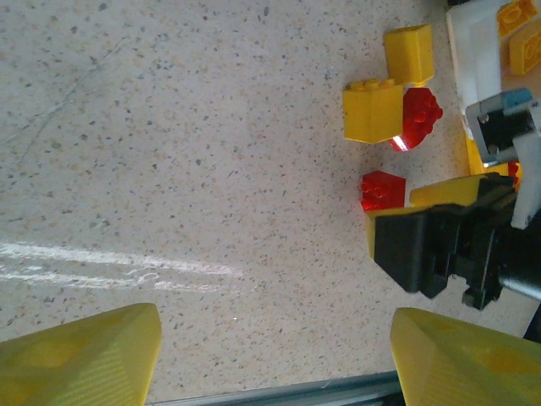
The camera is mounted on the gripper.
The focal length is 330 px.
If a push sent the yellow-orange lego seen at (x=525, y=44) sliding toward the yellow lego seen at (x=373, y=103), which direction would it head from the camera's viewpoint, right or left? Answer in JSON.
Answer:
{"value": "left"}
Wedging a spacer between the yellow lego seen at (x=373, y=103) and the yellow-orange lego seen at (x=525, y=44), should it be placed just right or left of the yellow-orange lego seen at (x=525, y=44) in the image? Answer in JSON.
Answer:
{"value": "left"}
